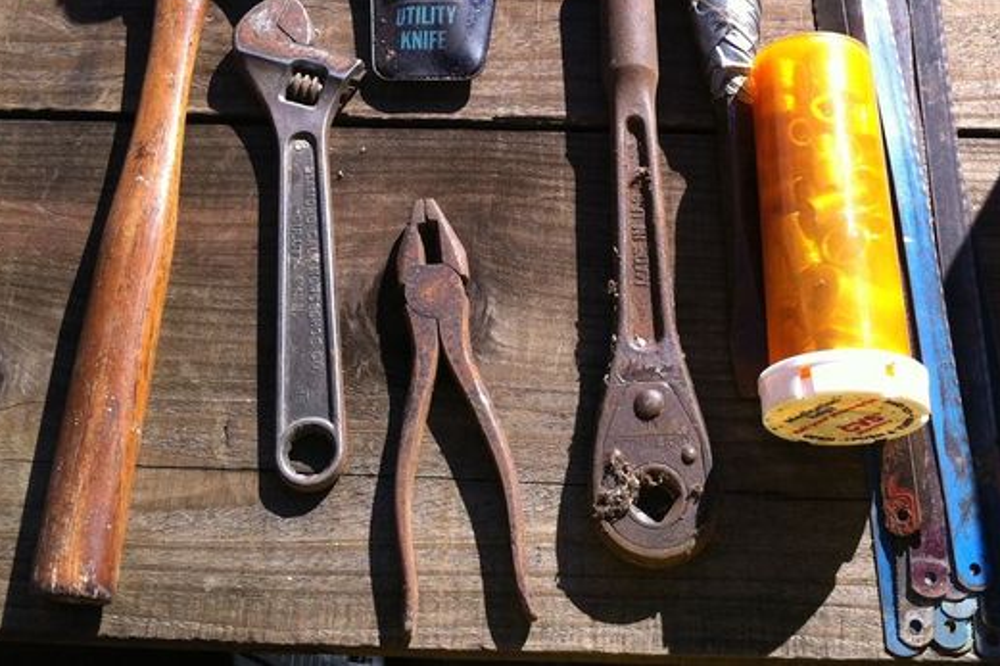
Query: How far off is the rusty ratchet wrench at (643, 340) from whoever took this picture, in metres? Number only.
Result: 0.754
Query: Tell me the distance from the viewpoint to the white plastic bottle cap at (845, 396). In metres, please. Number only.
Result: 0.696
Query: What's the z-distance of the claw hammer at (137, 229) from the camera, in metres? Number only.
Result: 0.765
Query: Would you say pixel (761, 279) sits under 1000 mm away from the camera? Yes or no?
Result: yes
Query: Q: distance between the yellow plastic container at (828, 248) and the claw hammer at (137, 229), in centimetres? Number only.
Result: 26.0
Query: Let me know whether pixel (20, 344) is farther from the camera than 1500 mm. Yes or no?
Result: no
